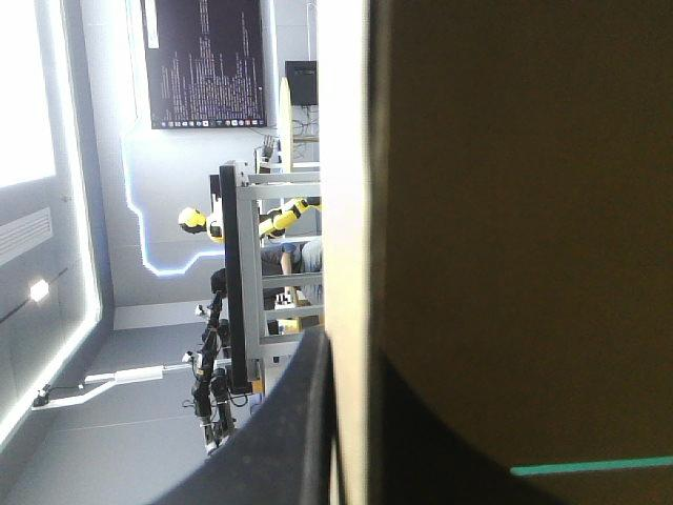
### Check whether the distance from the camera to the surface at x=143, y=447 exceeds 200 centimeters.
yep

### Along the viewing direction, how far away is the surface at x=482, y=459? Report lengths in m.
0.067

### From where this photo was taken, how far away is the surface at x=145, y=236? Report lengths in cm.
418.2

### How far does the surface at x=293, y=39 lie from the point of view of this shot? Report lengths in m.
4.022

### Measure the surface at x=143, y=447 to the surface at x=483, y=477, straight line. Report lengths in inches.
140.2

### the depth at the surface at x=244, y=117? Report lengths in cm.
406.1

